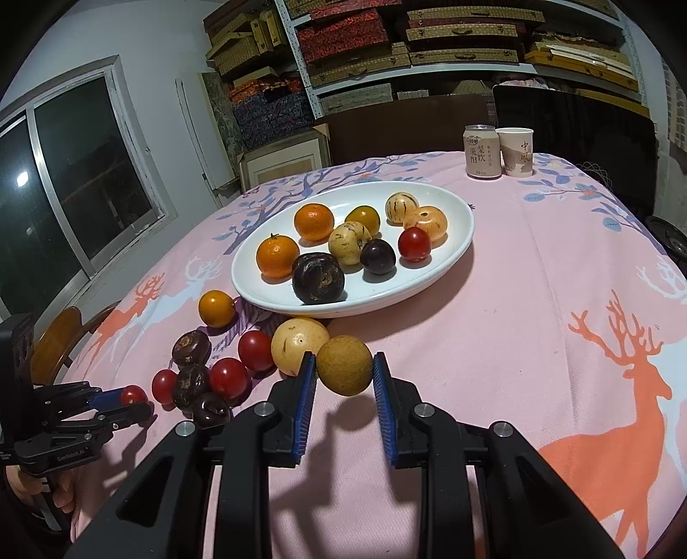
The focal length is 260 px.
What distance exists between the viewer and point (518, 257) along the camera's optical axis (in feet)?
0.69

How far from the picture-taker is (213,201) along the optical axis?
1437 millimetres

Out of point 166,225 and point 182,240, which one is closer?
point 182,240

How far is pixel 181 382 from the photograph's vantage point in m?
0.17

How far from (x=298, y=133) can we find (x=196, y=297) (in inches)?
52.61

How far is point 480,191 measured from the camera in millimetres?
345

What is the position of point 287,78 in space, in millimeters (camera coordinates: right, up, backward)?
(-437, 1601, -1457)

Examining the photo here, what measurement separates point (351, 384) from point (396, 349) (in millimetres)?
74

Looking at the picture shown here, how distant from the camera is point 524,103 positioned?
28.24 inches

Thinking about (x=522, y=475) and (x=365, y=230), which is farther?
(x=365, y=230)

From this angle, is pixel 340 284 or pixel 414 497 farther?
pixel 340 284

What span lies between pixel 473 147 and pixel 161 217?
154.8 cm

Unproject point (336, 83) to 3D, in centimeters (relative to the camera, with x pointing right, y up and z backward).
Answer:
(-4.8, 109.0, -106.0)

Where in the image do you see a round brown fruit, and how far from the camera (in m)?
(345, 364), 0.112 m

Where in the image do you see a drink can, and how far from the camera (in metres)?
(482,152), 0.347 metres

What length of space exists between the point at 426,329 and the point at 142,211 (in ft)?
5.25

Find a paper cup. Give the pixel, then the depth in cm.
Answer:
[517, 152], 32.8 cm

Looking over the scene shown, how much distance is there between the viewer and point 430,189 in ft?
0.99

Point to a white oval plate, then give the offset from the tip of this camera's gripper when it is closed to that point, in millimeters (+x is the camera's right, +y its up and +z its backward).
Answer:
[454,207], offset (119, 131, -132)

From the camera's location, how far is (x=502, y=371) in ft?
0.46

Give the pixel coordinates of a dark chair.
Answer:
(575, 129)

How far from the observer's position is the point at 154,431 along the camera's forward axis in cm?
16.2
